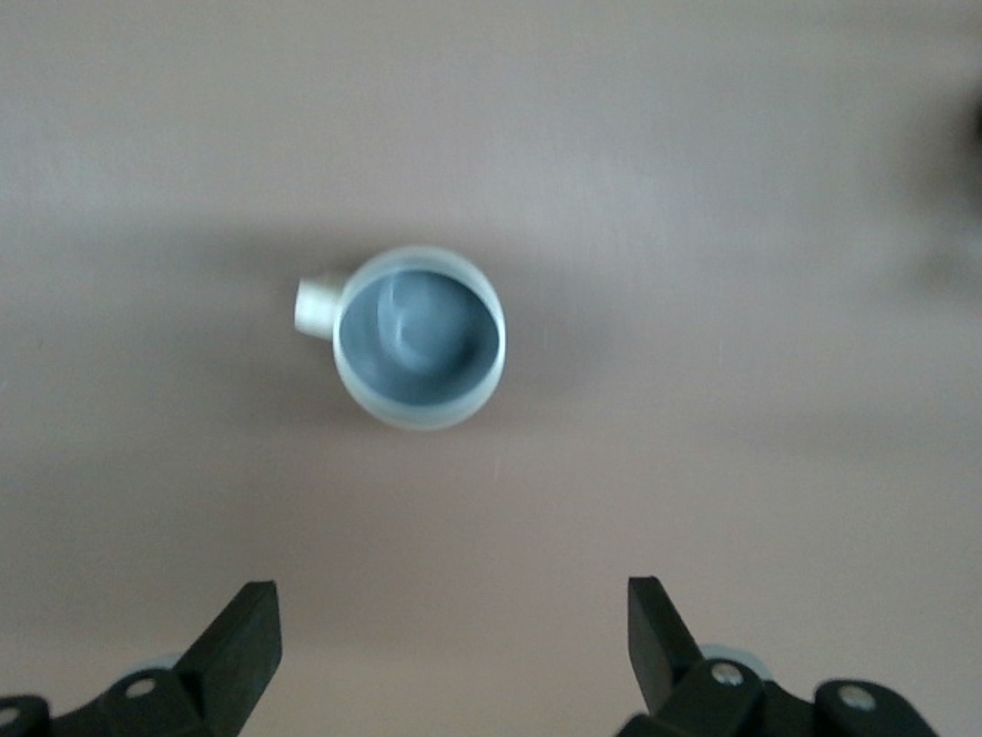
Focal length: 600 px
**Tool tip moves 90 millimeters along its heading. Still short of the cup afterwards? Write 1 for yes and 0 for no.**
1

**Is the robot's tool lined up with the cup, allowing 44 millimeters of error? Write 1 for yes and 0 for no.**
0

